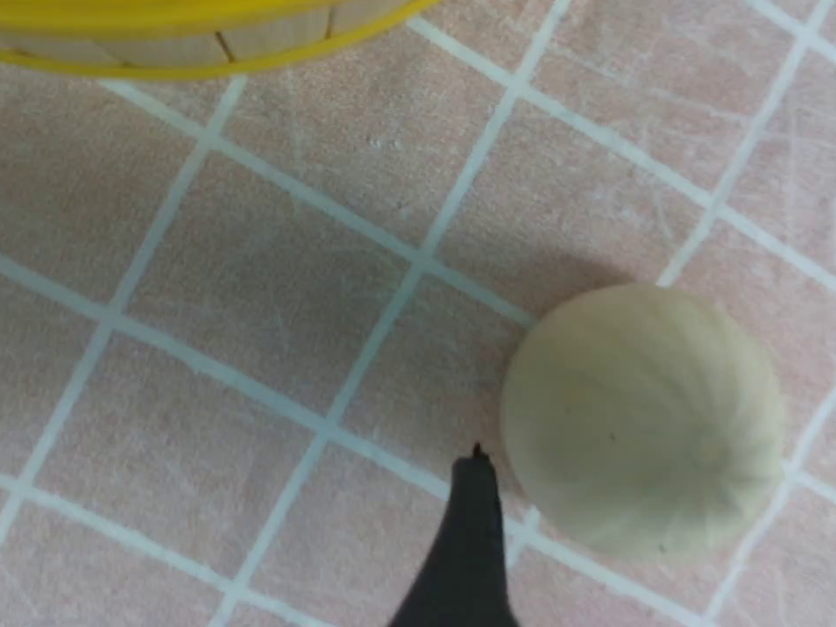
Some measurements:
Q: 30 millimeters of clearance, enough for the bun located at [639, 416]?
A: no
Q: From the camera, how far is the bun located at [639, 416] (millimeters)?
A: approximately 140 millimeters
